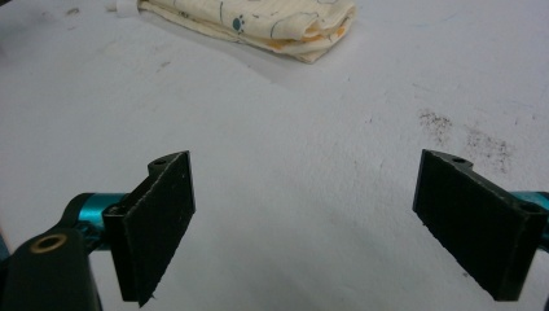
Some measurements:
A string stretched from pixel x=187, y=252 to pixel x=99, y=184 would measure 3.4 inches.
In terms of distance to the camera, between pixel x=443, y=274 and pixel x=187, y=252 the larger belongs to pixel x=187, y=252.
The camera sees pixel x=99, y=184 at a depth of 7.2 inches.
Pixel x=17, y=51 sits 13.1 inches from the camera.
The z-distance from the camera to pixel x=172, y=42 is 10.9 inches.
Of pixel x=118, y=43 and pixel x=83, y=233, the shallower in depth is pixel x=83, y=233.
